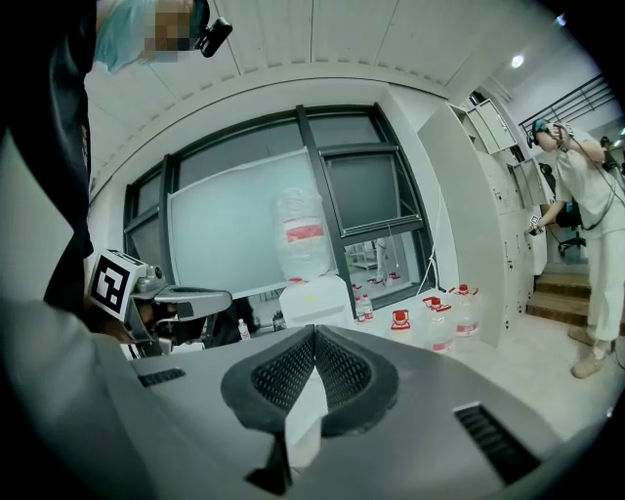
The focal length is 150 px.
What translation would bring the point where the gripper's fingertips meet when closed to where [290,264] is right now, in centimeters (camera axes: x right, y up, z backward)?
(-11.2, -1.6, -61.3)

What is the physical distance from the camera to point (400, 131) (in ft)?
3.984

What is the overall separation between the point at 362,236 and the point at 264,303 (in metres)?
1.145

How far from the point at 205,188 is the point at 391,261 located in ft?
7.353

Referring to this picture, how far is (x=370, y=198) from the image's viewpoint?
1460 mm

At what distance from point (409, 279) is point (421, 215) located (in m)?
0.762

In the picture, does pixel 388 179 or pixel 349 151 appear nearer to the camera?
pixel 349 151

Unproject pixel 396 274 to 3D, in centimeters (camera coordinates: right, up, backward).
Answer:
(95.4, -28.7, -157.0)

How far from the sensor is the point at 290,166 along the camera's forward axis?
4.517 ft

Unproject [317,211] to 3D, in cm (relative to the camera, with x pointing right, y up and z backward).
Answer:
(1.6, 19.9, -74.1)

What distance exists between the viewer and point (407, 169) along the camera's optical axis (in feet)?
4.308

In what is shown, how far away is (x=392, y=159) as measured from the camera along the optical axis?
4.684ft

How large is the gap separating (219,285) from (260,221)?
31.06 inches

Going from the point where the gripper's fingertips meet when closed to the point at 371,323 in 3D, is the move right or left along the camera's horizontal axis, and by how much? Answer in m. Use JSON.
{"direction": "right", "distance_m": 0.469}

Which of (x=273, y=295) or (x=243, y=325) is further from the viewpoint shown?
(x=273, y=295)

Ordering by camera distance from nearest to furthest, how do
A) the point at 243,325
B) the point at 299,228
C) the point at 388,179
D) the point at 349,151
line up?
the point at 299,228, the point at 243,325, the point at 349,151, the point at 388,179

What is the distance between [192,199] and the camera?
1348 millimetres

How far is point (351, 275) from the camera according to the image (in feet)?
4.893

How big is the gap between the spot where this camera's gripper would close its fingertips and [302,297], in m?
0.571

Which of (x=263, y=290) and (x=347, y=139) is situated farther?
(x=347, y=139)

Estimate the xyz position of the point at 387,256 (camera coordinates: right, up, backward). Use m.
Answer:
(0.808, -0.069, -1.546)

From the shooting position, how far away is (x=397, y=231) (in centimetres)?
130.6

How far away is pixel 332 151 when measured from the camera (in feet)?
4.146

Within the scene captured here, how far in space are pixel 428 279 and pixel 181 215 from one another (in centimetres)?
290.6

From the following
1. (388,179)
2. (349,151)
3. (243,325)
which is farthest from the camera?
(388,179)

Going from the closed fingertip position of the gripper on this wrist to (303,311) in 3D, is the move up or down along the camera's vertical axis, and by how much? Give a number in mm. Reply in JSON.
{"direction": "down", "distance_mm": 227}

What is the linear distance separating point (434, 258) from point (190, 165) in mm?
3008
